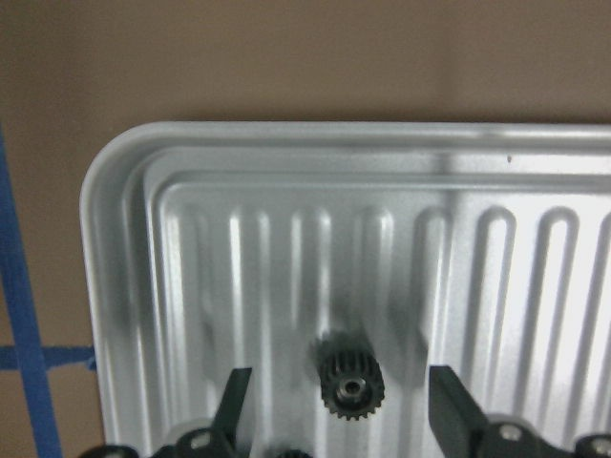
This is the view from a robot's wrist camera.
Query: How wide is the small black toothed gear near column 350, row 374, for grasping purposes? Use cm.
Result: About 2.1 centimetres.
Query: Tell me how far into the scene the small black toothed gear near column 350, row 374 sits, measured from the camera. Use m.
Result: About 0.145 metres.
